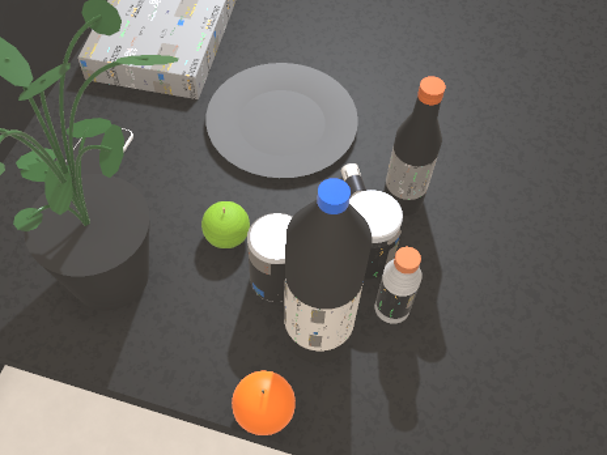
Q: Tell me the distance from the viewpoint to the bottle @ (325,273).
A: 67.8 cm or so.
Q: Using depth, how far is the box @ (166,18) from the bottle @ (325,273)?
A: It's about 64.8 cm.
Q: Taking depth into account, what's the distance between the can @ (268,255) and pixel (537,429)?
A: That's roughly 39.0 cm.
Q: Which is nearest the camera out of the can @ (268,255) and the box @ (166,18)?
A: It looks like the can is nearer.
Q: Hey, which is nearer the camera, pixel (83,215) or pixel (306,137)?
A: The nearer one is pixel (83,215).
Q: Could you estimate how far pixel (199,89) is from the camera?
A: I'd say 110.5 cm.
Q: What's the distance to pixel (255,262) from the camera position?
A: Depth: 84.6 cm.
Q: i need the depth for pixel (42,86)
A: Depth: 61.6 cm.
